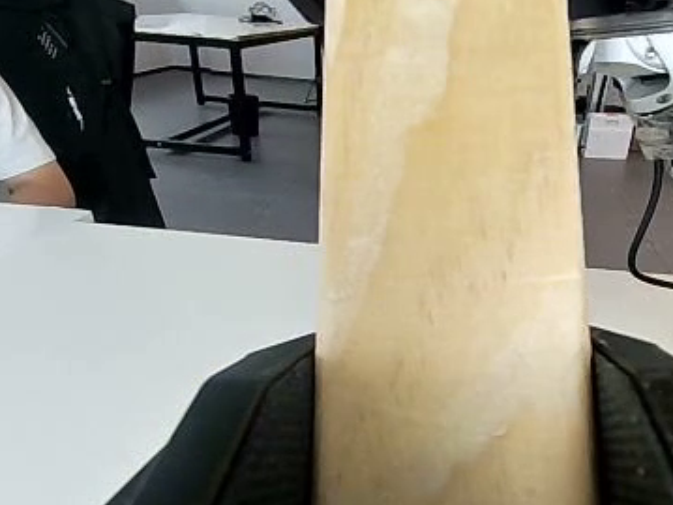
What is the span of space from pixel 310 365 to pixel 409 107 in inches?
1.61

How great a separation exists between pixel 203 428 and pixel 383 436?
2.3 centimetres

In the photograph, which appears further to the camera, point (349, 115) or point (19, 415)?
point (19, 415)

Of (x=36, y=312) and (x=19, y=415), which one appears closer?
(x=19, y=415)

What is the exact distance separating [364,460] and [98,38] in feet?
4.431

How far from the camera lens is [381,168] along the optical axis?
0.086 meters

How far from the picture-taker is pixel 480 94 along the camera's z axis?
0.278 ft

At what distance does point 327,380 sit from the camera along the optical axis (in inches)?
3.10

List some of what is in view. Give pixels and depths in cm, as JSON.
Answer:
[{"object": "raised leg", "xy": [454, 288], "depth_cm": 7.8}]

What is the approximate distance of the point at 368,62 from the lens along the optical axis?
90 mm

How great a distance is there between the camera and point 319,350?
0.265 feet

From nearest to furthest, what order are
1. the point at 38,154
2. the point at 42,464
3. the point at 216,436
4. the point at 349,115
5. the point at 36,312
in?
the point at 216,436 < the point at 349,115 < the point at 42,464 < the point at 36,312 < the point at 38,154

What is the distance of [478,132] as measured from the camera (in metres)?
0.084

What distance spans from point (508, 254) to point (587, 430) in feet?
0.087

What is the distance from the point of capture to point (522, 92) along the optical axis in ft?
0.274

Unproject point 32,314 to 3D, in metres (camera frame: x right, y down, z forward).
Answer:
(-0.272, 0.059, 0.573)

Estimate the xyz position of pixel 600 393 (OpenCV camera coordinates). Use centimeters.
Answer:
(3.6, 1.9, 7.1)

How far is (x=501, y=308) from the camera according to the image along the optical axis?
76 mm
